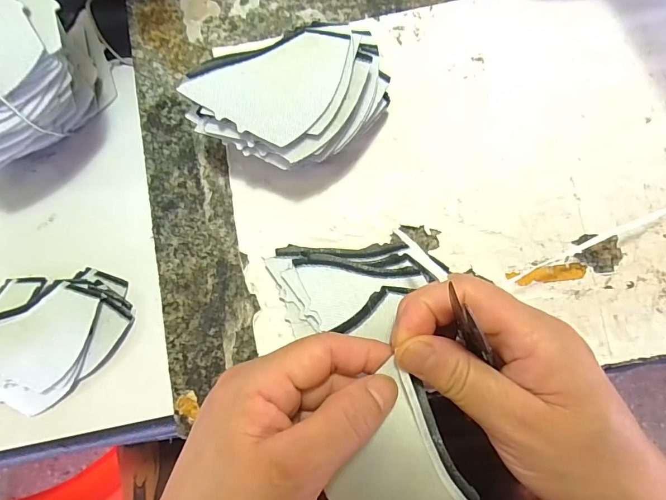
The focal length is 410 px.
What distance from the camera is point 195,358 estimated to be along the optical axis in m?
0.256

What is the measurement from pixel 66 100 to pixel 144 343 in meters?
0.167

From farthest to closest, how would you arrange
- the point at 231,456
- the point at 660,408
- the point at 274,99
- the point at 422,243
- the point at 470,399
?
the point at 660,408, the point at 422,243, the point at 274,99, the point at 470,399, the point at 231,456

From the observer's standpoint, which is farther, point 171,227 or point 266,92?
point 171,227

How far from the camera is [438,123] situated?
26.8 centimetres

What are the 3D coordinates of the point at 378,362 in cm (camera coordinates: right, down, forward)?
(2.2, 5.4, 19.3)

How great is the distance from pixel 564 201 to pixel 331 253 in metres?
0.155

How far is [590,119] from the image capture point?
26.8 cm

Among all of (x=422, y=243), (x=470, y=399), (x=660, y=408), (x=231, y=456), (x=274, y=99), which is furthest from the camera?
(x=660, y=408)

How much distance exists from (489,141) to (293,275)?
0.155 meters

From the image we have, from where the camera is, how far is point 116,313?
0.918 feet

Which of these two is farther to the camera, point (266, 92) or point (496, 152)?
point (496, 152)

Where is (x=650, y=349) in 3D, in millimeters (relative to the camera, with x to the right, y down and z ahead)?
(196, 61, 252)

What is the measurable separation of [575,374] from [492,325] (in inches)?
1.40

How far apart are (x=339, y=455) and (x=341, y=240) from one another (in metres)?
0.133

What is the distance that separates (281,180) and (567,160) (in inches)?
7.43

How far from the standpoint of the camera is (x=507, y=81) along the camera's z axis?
0.272 meters

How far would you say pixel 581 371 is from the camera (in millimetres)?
163

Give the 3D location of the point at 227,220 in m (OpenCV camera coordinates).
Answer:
(-0.069, -0.020, 0.265)

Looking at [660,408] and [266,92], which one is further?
[660,408]

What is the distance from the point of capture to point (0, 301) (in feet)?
0.934

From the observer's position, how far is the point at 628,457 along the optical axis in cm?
15.7

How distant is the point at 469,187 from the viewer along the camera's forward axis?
0.264m
